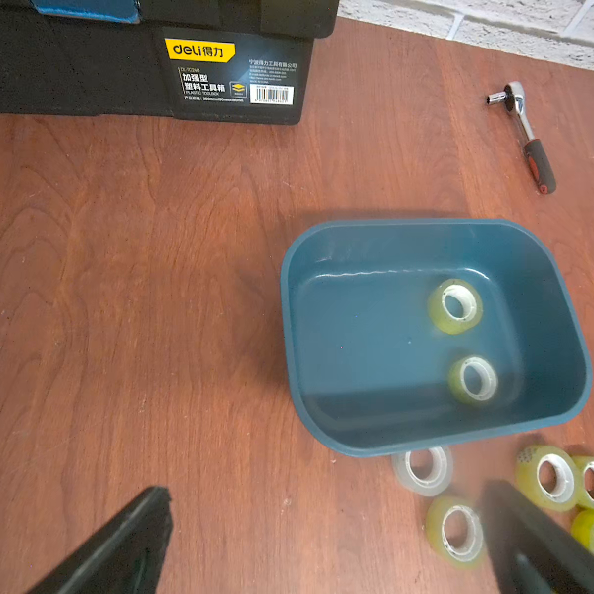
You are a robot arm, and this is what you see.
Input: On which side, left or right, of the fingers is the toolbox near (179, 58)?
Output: The toolbox near (179, 58)? left.
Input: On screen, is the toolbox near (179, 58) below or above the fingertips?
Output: In the 2D image, the toolbox near (179, 58) is above the fingertips.
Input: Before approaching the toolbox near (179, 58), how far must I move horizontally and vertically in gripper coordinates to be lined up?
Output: It's 12.7cm left and 13.5cm up.
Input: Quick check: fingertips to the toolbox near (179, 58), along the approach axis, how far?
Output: About 27.8cm, forward only.
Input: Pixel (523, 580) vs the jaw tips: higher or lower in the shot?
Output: Pixel (523, 580) is lower in the shot.
